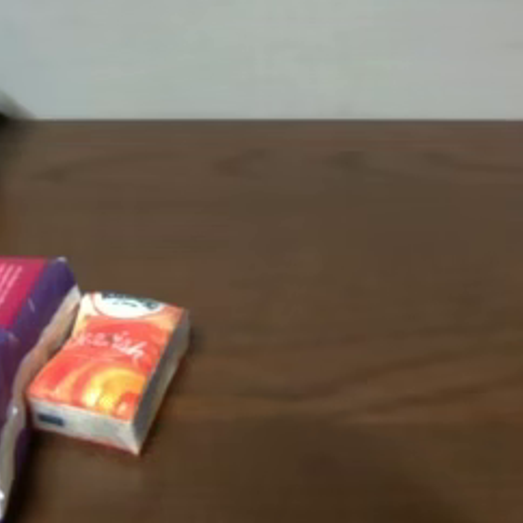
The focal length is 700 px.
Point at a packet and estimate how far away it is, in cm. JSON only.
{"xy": [96, 390], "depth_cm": 28.9}
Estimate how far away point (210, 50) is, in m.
0.571
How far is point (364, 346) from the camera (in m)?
0.353
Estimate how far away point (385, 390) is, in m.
0.328
